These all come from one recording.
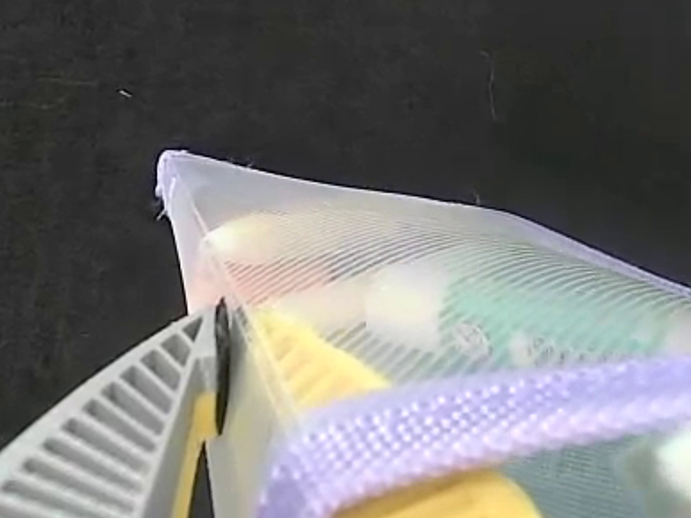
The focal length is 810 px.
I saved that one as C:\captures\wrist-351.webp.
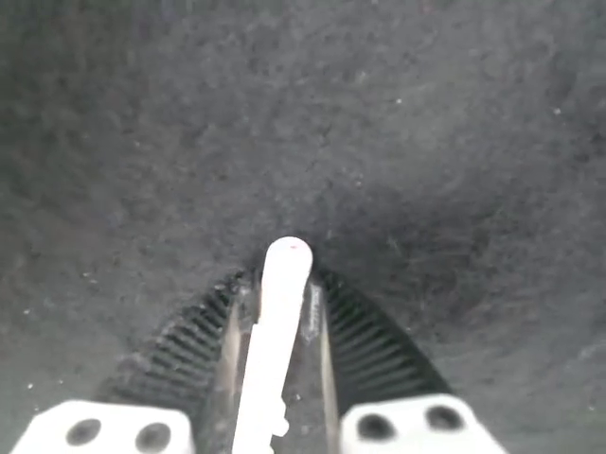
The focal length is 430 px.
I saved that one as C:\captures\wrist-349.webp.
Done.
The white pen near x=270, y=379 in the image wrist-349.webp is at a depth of 13.7 cm.
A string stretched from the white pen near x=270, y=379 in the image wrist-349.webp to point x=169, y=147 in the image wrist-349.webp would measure 7.9 cm.
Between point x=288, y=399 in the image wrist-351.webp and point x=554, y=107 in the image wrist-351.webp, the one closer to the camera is point x=288, y=399 in the image wrist-351.webp.
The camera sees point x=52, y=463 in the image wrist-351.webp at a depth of 9.9 cm.
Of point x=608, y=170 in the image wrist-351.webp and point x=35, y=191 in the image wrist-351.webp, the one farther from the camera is point x=608, y=170 in the image wrist-351.webp.
